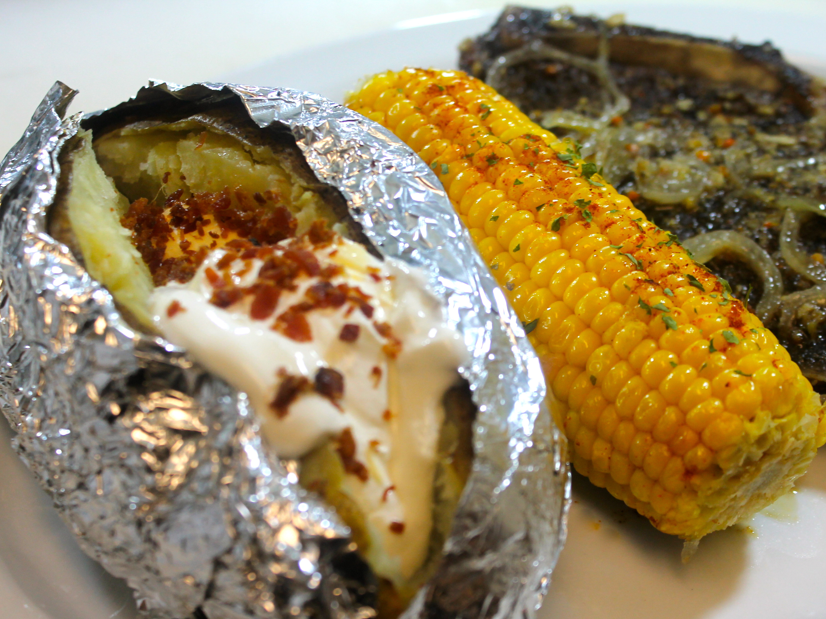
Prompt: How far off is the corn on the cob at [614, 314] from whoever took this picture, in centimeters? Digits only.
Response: 22.8

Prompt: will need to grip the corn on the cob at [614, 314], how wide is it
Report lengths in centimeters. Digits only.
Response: 4.5

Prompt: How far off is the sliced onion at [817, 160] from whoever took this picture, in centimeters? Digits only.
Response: 31.8

